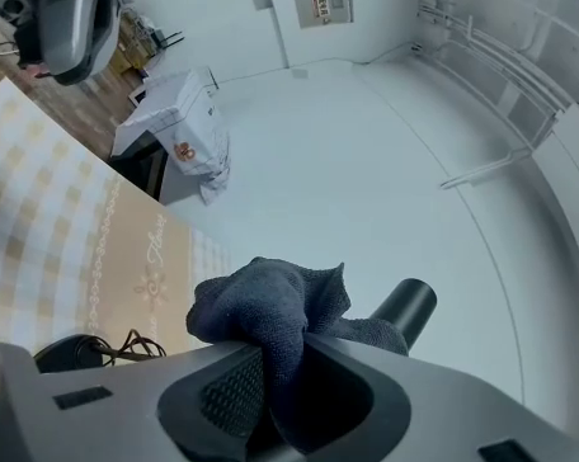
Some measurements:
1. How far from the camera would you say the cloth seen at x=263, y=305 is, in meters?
The depth is 0.095m.
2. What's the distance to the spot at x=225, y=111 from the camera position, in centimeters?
Estimated at 169.6cm.
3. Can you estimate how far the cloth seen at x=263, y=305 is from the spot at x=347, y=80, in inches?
My estimate is 86.5in.
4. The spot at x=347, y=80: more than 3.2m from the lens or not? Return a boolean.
False
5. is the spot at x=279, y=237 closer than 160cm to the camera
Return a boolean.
True
